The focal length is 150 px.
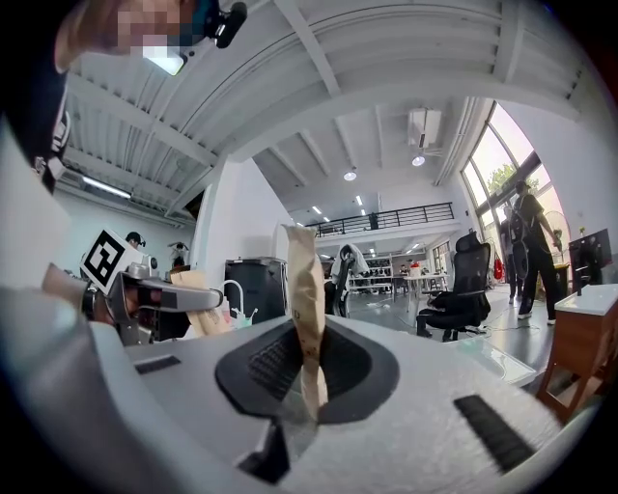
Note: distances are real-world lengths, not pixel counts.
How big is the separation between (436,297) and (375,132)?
19.338 feet

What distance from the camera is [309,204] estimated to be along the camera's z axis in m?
7.79

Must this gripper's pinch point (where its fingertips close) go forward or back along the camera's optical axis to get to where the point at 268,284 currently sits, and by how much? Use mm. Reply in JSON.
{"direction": "forward", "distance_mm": 1290}

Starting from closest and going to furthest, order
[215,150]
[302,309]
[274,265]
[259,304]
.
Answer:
[302,309], [259,304], [274,265], [215,150]

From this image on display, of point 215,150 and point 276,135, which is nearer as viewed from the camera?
point 276,135

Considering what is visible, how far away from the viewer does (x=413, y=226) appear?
5092 mm

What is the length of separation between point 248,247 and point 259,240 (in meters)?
0.35

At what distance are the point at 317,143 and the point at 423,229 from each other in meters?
5.53

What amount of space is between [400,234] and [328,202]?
384.7cm

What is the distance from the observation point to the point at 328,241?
22.253 feet

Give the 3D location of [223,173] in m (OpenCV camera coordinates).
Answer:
(-1.033, -0.819, 1.461)

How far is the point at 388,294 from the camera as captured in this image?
16.101ft

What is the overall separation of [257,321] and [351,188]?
23.121 ft

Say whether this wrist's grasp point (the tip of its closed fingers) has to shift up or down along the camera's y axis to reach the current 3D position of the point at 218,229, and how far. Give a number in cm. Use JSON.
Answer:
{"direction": "up", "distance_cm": 19.7}

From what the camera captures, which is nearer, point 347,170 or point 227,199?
point 227,199

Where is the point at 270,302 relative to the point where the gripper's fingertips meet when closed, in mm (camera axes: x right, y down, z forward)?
(-403, 555, 1272)

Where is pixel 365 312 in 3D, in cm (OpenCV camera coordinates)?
(124.7, 160.5, 304.0)

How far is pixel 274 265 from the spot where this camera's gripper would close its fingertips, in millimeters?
1456

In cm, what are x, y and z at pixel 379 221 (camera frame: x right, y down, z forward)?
(300.5, -92.9, 597.1)

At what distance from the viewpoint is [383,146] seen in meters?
4.86

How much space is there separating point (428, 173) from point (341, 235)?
16.465 ft

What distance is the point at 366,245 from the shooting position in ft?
21.11

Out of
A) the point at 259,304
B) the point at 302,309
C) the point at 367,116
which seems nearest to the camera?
the point at 302,309

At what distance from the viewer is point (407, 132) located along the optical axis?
362.2 centimetres

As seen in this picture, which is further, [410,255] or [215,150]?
[410,255]

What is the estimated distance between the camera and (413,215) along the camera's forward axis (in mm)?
5238

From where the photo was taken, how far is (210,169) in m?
1.74
